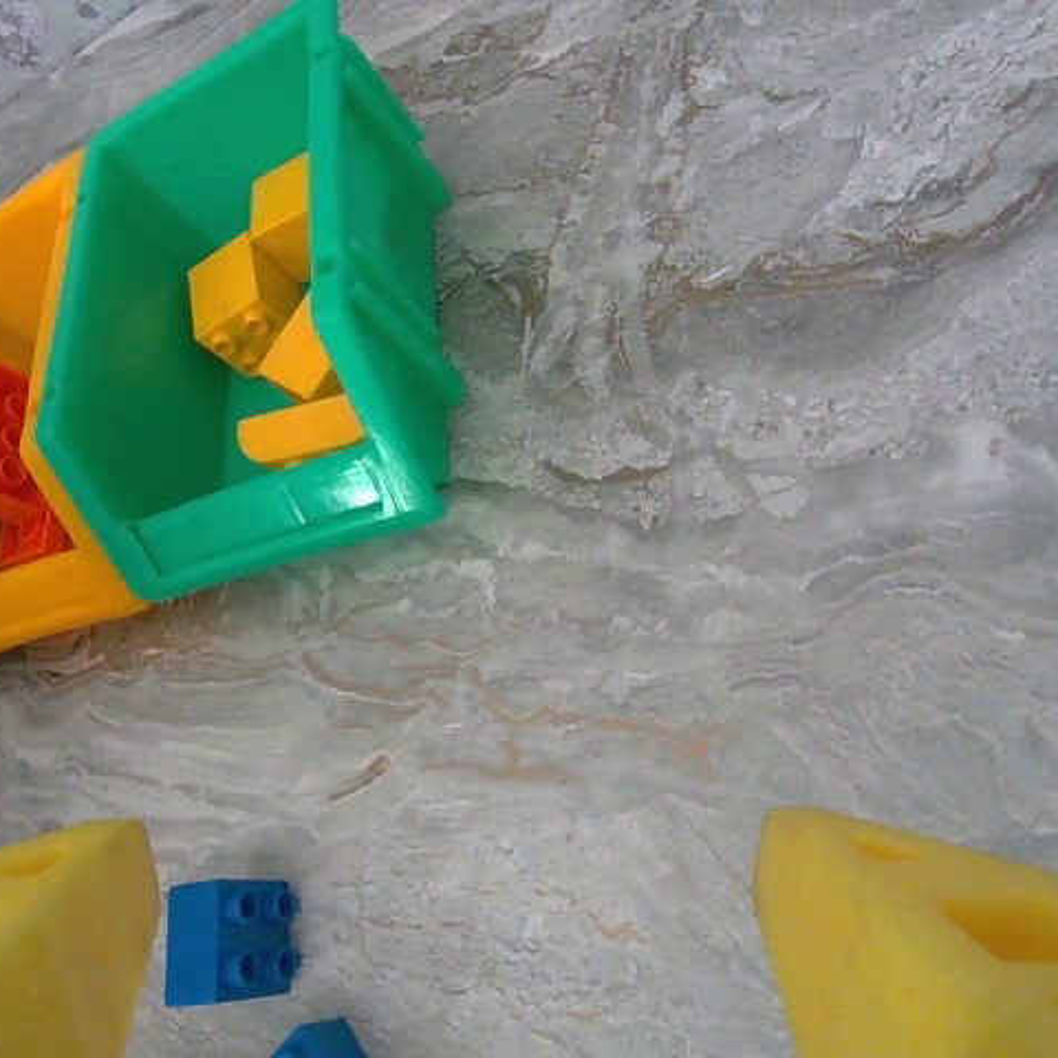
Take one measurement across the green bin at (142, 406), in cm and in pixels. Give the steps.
Actual size ≈ 13.9 cm
Edges: (51, 353), (432, 242)
Apparent size = √((432 − 51)² + (353 − 242)²) = 397 px
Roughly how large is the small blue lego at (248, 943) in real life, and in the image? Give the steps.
Actual size ≈ 3.6 cm
Edges: (168, 943), (292, 943)
Apparent size = 292 − 168 = 124 px
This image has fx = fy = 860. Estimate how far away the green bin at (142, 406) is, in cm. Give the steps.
Depth = focal length × actual size ÷ apparent size = 860 × 13.9 ÷ 397 = 30.1 cm
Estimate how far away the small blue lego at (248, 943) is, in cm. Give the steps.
Depth = focal length × actual size ÷ apparent size = 860 × 3.6 ÷ 124 = 25.0 cm
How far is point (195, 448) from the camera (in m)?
0.33
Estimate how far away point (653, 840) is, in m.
0.21
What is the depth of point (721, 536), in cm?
23.3
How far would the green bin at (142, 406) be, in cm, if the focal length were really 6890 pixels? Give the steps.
Depth = focal length × actual size ÷ apparent size = 6890 × 13.9 ÷ 397 = 241.2 cm
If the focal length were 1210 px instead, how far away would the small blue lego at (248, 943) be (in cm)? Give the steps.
Depth = focal length × actual size ÷ apparent size = 1210 × 3.6 ÷ 124 = 35.1 cm
